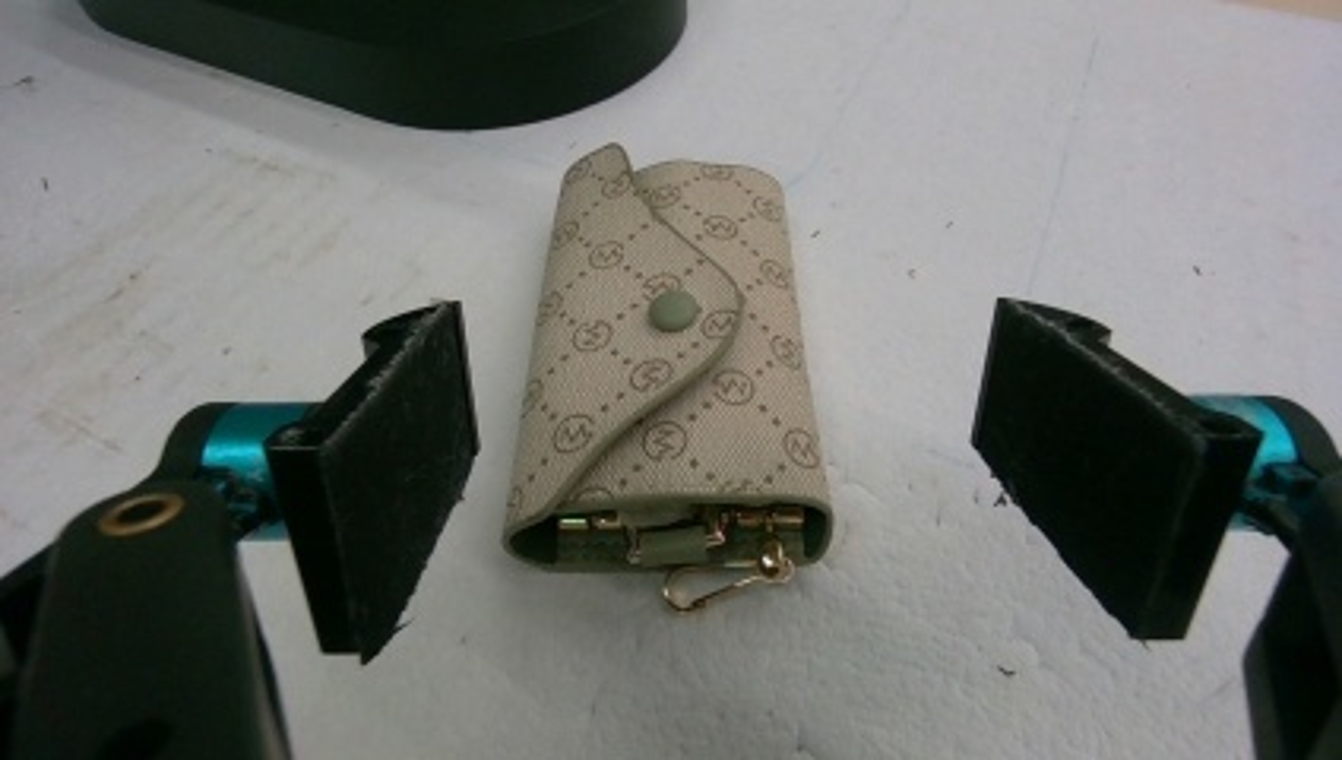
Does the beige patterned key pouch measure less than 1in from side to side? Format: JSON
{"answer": false}

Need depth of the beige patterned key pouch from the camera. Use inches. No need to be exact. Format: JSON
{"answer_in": 5}

